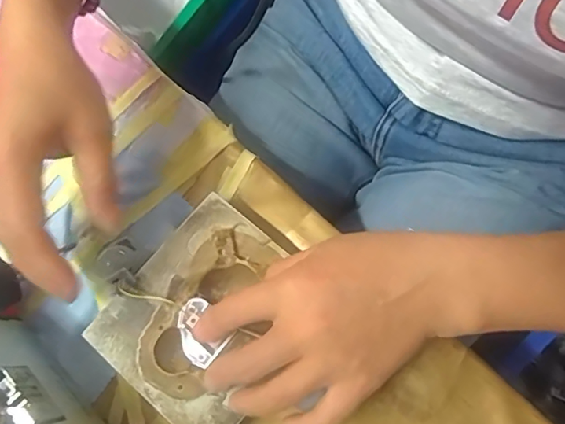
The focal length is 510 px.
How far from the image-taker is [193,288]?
0.29 meters

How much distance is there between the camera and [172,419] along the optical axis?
0.904 ft

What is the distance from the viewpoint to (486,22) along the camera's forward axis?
0.23 metres

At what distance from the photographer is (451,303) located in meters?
0.23

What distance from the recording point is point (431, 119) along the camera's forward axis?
0.37 m

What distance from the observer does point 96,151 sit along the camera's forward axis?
0.26 metres

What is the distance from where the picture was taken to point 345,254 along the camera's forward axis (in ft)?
0.80

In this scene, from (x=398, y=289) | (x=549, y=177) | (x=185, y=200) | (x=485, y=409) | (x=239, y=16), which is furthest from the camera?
(x=239, y=16)

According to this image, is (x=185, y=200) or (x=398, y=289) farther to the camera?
(x=185, y=200)

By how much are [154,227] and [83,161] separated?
0.08 metres

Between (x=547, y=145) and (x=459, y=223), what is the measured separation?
3.30 inches

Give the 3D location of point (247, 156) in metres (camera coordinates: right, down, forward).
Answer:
(-0.023, -0.037, 0.339)

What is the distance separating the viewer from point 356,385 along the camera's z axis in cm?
23.1

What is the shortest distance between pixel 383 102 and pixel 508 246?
0.18m

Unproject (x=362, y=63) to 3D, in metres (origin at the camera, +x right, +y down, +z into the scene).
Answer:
(0.061, -0.112, 0.393)

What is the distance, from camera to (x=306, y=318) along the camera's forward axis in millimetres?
229

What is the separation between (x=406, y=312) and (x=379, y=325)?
0.01 meters

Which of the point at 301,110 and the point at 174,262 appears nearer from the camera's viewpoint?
the point at 174,262

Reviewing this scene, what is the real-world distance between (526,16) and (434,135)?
0.16 m

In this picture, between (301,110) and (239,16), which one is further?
(239,16)

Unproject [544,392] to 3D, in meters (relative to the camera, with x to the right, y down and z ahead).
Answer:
(0.277, 0.191, 0.527)

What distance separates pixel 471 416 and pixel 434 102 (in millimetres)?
198

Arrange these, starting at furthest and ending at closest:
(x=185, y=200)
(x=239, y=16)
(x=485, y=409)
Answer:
(x=239, y=16) → (x=185, y=200) → (x=485, y=409)
